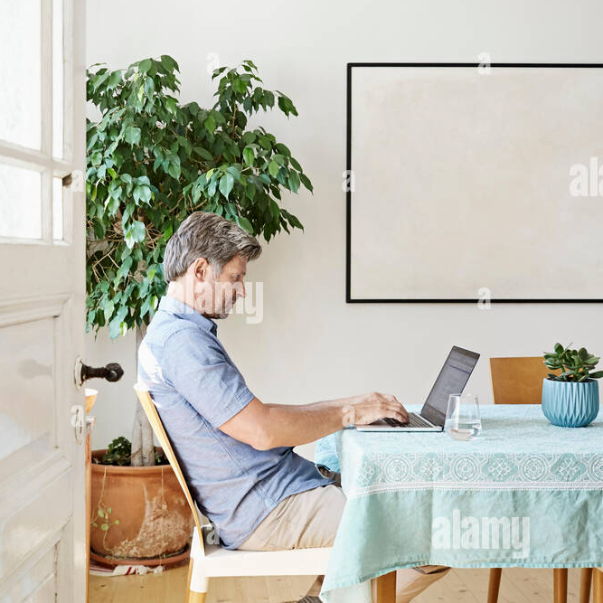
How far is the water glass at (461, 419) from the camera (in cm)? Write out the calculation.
Edges: (463, 393), (463, 440)
True size ≈ 11.7 cm
Size in pixels = 440 − 393 = 47 px
Focal length ≈ 910 px
Distance from the camera = focal length × true size / size in pixels = 910 × 11.7 / 47 = 226.5 cm
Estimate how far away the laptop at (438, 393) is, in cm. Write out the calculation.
Edges: (377, 431), (474, 351)
True size ≈ 35.2 cm
Size in pixels = √((474 − 377)² + (431 − 351)²) = 126 px
Distance from the camera = focal length × true size / size in pixels = 910 × 35.2 / 126 = 254.2 cm
